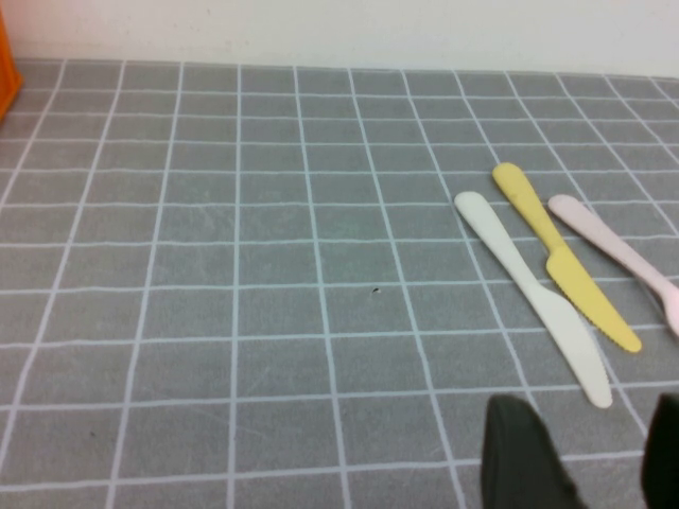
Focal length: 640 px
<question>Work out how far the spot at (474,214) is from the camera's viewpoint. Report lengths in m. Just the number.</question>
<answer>0.411</answer>
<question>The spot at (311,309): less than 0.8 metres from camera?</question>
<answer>yes</answer>
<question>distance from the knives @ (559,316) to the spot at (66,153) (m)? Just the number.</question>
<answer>0.332</answer>
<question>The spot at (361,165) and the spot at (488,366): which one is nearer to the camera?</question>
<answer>spot at (488,366)</answer>
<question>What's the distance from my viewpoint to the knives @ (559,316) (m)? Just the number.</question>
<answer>0.354</answer>
